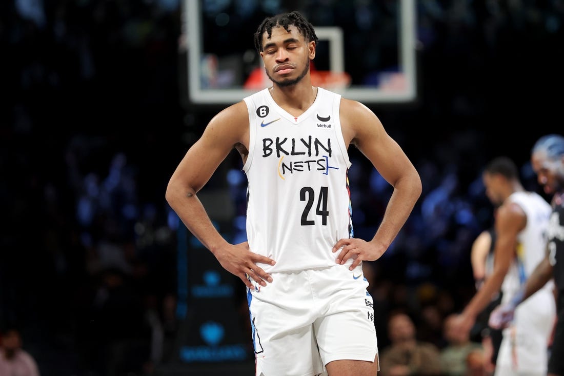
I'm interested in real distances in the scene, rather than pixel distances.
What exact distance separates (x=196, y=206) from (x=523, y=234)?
6.05 m

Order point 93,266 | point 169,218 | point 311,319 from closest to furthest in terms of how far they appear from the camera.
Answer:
1. point 311,319
2. point 93,266
3. point 169,218

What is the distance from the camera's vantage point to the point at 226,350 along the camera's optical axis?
18844mm

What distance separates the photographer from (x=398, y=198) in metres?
8.00

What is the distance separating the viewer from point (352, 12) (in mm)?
20203

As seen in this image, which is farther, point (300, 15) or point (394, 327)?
point (394, 327)

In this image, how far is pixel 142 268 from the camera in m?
26.3

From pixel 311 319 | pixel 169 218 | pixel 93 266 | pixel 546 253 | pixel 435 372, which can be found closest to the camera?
pixel 311 319

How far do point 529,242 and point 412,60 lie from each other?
5.58 metres

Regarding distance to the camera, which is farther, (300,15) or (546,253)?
(546,253)

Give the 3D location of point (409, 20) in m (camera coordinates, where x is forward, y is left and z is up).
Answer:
(18.64, -1.48, 1.95)

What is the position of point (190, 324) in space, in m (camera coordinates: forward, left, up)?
(18.83, 1.07, -1.60)

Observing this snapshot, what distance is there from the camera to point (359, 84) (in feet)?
61.2

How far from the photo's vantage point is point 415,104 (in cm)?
1827

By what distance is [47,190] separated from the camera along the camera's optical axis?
28609 mm

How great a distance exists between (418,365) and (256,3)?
15.3 ft

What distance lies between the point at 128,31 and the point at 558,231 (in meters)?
22.4

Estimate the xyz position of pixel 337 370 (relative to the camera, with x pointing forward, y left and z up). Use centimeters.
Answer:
(718, -25, -82)

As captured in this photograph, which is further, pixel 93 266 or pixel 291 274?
pixel 93 266

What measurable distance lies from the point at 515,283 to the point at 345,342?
261 inches

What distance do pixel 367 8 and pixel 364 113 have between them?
454 inches

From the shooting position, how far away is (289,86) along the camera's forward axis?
784cm

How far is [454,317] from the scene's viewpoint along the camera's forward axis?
2092 cm
